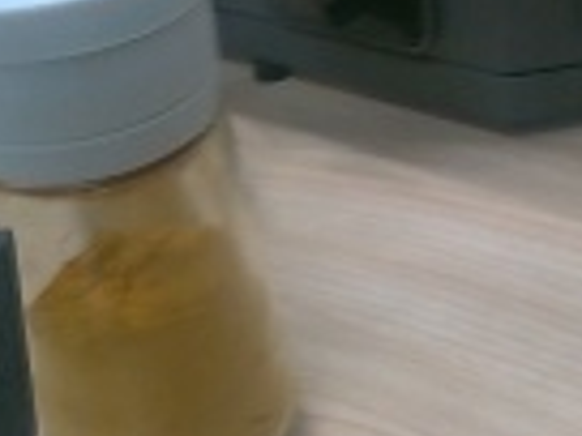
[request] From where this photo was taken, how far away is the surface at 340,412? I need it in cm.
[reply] 26.5 cm from the camera.
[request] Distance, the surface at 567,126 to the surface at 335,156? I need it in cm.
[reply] Close to 9.5 cm.
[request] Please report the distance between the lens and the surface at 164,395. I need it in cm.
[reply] I'd say 21.8 cm.
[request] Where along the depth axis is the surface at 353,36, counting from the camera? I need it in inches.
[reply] 14.9 in, roughly.
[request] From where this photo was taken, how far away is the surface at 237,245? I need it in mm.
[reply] Maybe 216 mm.
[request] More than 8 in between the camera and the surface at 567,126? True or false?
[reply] True.
